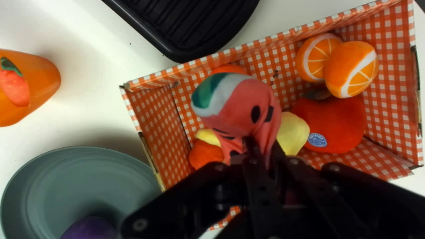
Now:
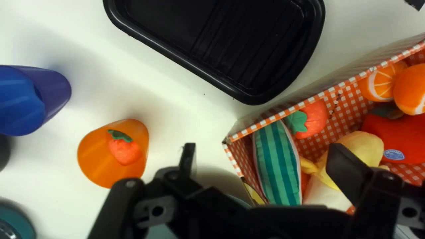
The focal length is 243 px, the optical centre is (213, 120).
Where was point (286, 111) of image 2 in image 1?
[197, 60]
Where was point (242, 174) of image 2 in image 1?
[141, 129]
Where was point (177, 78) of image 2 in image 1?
[100, 18]
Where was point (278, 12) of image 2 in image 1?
out of view
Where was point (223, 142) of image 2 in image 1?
[121, 86]
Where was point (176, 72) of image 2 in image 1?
[100, 11]
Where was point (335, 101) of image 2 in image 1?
[272, 78]
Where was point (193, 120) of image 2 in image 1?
[115, 72]
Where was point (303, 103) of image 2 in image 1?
[218, 56]
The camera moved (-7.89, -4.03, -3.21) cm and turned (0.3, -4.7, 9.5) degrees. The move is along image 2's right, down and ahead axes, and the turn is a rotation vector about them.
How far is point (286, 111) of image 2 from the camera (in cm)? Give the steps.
Same point in image 1: (197, 60)
Lens distortion: small
With the camera's turn undone = (197, 60) rotated by (-0.3, 4.7, -9.5) degrees = (207, 63)
Shift in x = 207 - 286 = -79 px
Pixels from centre = 207 - 213 = -6 px
Depth = (focal length · move right - pixels from centre · move ahead) / shift = (243 · (-7.89) - (-6) · (-3.21)) / (-79) = (-1917.27 - 19.26) / (-79) = -1936.53 / (-79) = 24.5 cm
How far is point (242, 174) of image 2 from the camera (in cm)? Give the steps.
Same point in image 1: (141, 129)
Lens distortion: small
With the camera's turn undone = (141, 129) rotated by (-0.3, 4.7, -9.5) degrees = (165, 140)
Shift in x = 165 - 242 = -77 px
Pixels from centre = 165 - 213 = -48 px
Depth = (focal length · move right - pixels from centre · move ahead) / shift = (243 · (-7.89) - (-48) · (-3.21)) / (-77) = (-1917.27 - 154.08) / (-77) = -2071.35 / (-77) = 26.9 cm
